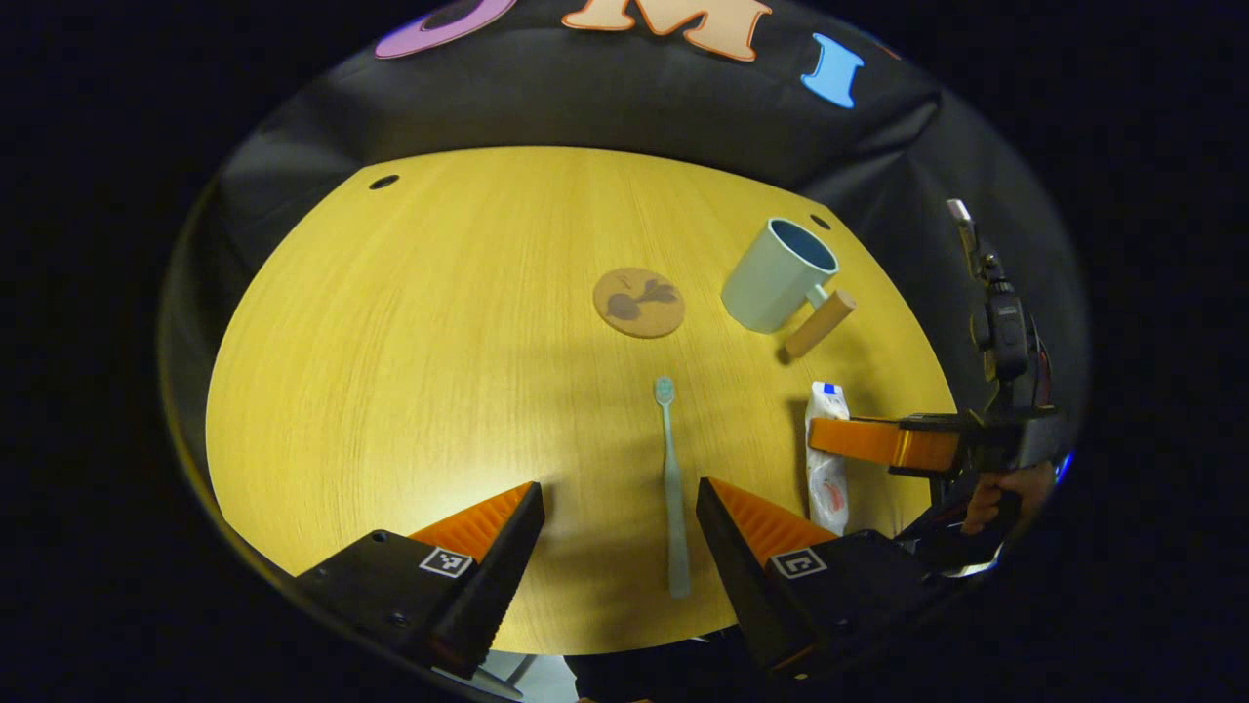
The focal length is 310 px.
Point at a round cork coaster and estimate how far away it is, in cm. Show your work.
Location: (639, 304)
Edge pixels: (594, 302), (683, 302)
Size in pixels = 683 - 594 = 89 px
Physical size ~ 8.2 cm
Distance = focal length * physical size / size in pixels = 310 * 8.2 / 89 = 28.6 cm
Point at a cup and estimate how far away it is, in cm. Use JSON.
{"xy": [786, 265], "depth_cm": 20.8}
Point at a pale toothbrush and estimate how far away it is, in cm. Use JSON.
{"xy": [665, 392], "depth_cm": 22.5}
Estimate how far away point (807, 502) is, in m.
0.199
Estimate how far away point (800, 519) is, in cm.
9.7
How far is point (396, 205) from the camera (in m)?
0.289
